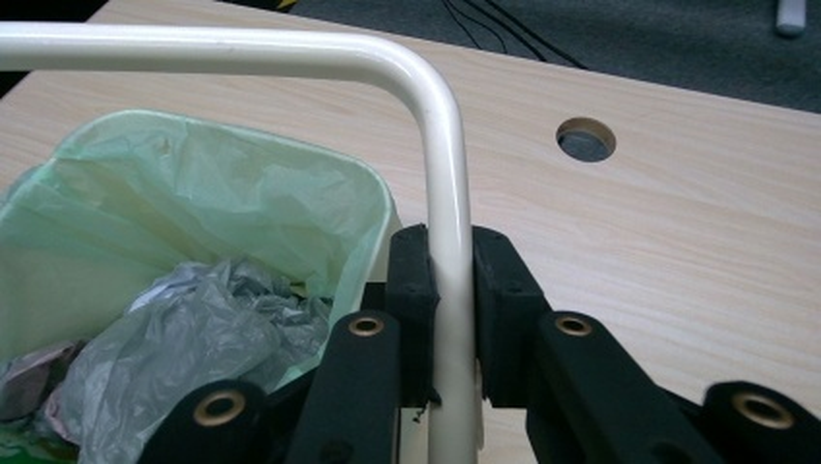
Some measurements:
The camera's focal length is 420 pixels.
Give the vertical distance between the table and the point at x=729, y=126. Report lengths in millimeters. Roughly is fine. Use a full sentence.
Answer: Relative to the table, the height of the point at x=729, y=126 is 0 millimeters.
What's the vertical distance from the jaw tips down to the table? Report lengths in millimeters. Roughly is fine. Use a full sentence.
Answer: To bring its tips level with the table, the hand must descend 183 millimeters.
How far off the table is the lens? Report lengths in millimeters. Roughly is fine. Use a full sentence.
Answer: The lens's height over the table is 286 millimeters.
